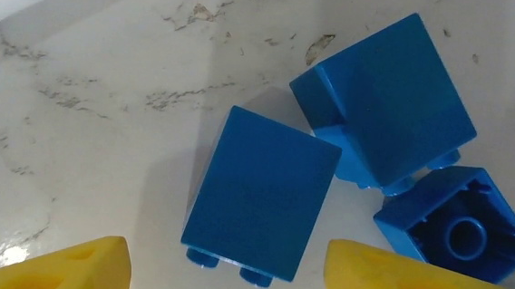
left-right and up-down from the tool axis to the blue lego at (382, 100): Right by 4.1 centimetres / up by 3.7 centimetres.
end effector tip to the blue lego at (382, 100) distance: 5.9 centimetres.
